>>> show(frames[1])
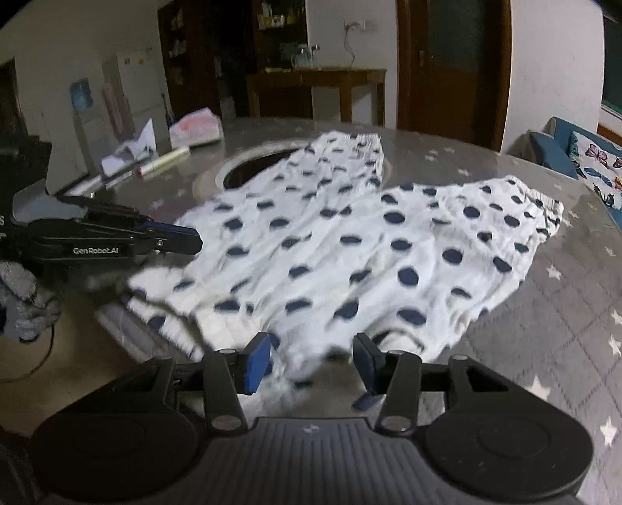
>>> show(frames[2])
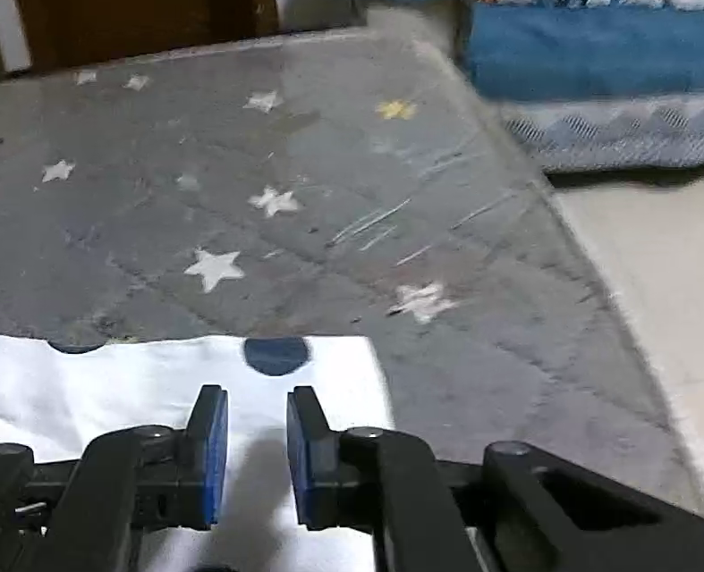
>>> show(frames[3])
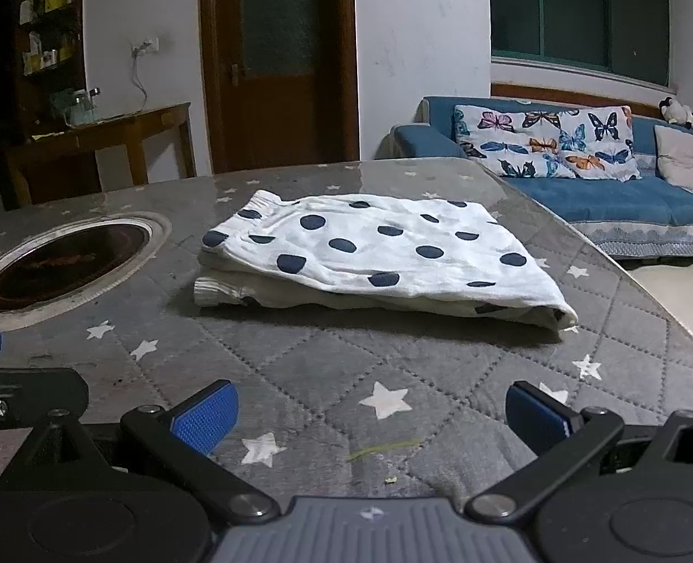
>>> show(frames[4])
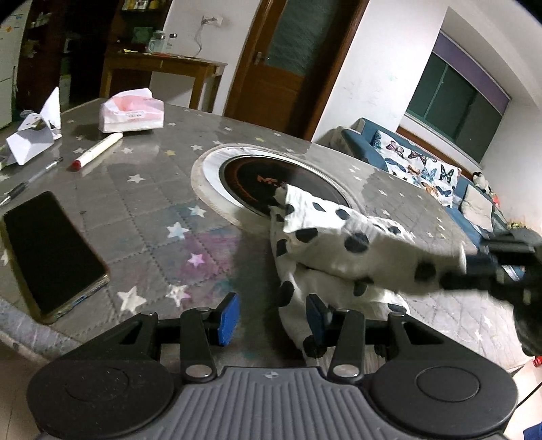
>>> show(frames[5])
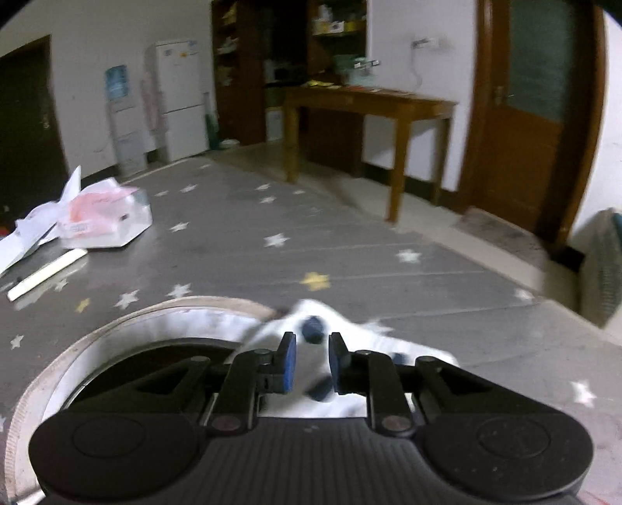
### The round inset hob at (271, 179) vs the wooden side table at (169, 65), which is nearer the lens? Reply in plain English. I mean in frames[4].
The nearer one is the round inset hob.

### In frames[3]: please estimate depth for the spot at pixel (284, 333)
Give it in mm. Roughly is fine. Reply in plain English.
Roughly 263 millimetres.

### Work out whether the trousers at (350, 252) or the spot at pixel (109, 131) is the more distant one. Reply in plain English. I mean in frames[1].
The more distant is the spot at pixel (109, 131).

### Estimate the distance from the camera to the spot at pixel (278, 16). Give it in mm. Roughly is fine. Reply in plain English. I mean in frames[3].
Around 2120 millimetres.

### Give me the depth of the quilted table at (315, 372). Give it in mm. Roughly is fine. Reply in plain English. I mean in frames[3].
It's about 229 millimetres away.

